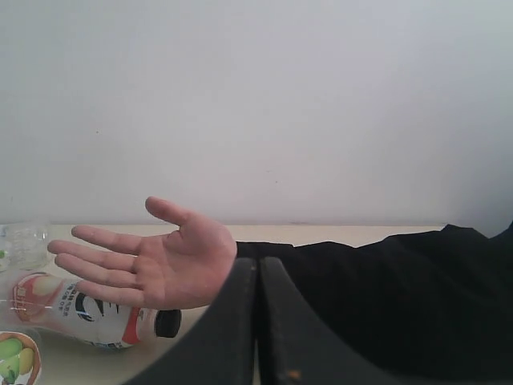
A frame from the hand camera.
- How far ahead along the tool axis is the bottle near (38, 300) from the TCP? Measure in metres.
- approx. 0.247 meters
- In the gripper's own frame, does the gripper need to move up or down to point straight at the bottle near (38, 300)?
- down
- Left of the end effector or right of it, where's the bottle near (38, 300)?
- left
